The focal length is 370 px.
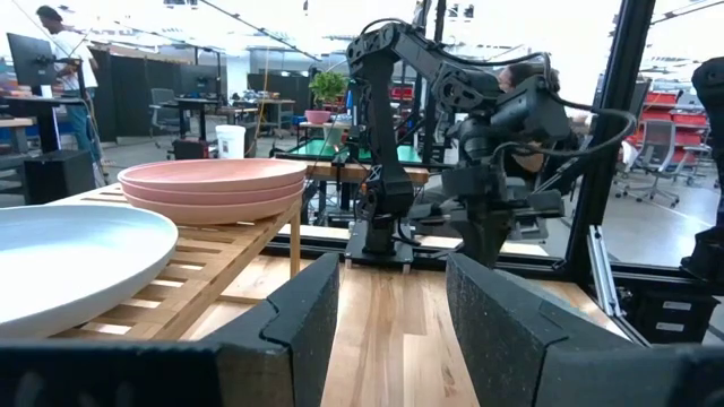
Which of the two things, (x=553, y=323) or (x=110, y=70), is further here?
(x=110, y=70)

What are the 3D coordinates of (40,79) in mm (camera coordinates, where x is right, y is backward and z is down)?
(-3069, -3429, -1194)

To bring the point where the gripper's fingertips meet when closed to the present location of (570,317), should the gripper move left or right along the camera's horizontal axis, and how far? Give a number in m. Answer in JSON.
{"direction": "right", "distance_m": 0.028}

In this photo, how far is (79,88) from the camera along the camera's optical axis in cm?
351.9

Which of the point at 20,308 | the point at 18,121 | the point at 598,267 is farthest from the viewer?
the point at 18,121

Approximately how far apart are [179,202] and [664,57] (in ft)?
18.693

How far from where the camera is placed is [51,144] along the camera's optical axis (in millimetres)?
3456

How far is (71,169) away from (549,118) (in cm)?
369.3

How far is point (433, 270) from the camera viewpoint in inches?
27.52

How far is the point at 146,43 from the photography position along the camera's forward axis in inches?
188.26

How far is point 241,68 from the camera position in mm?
4819

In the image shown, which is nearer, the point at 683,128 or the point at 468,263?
the point at 468,263

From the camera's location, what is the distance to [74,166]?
3.043 m

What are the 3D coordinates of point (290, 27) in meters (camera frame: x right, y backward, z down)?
(-0.947, -4.646, -2.273)

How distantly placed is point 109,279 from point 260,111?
4865 millimetres

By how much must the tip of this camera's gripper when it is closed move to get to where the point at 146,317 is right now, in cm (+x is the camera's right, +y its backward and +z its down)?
(-13.9, -10.5, 4.7)

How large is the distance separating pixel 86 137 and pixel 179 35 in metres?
1.965

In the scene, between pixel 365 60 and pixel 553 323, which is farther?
pixel 365 60

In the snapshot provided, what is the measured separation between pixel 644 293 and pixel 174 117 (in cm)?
551.6

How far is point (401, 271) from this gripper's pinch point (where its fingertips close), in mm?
587

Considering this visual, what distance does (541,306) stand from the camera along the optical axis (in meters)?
0.071

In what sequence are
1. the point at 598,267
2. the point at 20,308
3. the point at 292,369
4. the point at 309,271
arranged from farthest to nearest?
the point at 598,267
the point at 20,308
the point at 309,271
the point at 292,369

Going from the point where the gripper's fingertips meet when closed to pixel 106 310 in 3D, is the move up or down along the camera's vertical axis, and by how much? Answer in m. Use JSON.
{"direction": "down", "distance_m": 0.038}

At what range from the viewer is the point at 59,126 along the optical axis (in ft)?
11.504

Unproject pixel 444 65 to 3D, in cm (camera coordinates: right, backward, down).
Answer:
(11.0, -50.7, -19.5)

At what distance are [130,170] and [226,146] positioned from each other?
13.567 ft

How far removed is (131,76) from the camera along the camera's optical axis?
16.013 ft
